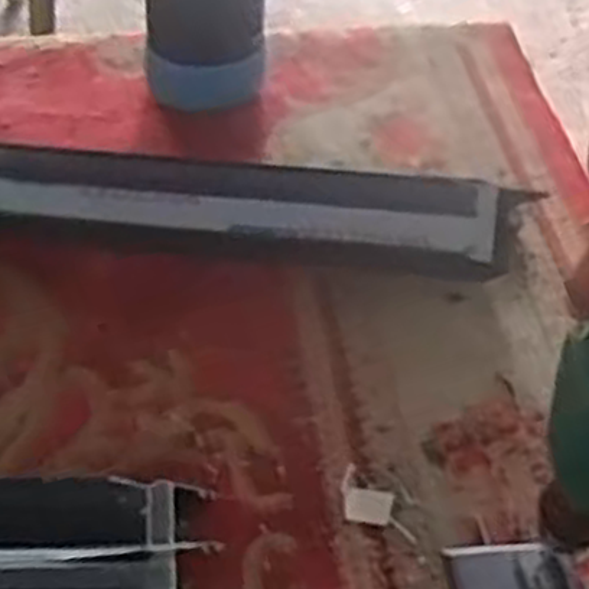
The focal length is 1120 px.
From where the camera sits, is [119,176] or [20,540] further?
[119,176]

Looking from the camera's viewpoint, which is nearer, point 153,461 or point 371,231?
point 153,461

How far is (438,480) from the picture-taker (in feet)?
2.000

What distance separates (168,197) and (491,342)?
0.224 metres

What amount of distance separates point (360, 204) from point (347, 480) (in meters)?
0.185

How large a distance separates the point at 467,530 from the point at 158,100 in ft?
1.454

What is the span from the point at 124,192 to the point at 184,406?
15.9 cm

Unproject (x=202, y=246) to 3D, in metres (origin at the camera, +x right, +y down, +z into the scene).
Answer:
(-0.059, -0.031, 0.714)

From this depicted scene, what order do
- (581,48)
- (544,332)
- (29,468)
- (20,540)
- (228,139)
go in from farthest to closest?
(581,48) > (228,139) > (544,332) > (29,468) > (20,540)

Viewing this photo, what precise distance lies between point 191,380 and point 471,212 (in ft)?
0.671

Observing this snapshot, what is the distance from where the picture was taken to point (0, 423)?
62.0cm

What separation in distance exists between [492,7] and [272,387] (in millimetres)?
2301

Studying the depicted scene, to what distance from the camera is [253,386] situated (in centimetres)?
65.7

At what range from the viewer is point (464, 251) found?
712 millimetres

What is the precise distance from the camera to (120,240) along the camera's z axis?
719mm

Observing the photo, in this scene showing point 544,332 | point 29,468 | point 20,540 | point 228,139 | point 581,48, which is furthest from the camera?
point 581,48

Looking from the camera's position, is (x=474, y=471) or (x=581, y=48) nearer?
(x=474, y=471)

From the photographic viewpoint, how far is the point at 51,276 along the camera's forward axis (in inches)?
27.70

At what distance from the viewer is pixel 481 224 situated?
70.8 centimetres

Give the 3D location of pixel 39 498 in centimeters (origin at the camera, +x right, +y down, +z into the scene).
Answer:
(-12.7, 10.2, 54.5)

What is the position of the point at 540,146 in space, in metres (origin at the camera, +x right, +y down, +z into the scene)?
(0.184, -0.111, 0.859)

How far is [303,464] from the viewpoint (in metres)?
0.610

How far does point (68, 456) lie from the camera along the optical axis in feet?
1.992
